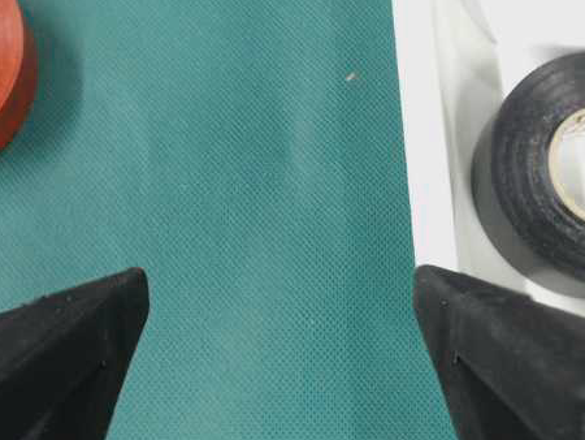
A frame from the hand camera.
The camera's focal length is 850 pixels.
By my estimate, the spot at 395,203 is 25.6 cm from the camera.
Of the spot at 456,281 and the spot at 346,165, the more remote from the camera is the spot at 346,165.
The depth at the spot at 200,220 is 25.2 cm.
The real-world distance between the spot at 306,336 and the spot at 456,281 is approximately 11.2 cm.
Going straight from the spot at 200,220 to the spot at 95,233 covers 3.1 cm.
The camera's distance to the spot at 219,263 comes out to 24.9 cm.
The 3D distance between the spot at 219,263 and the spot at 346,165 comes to 4.9 cm.
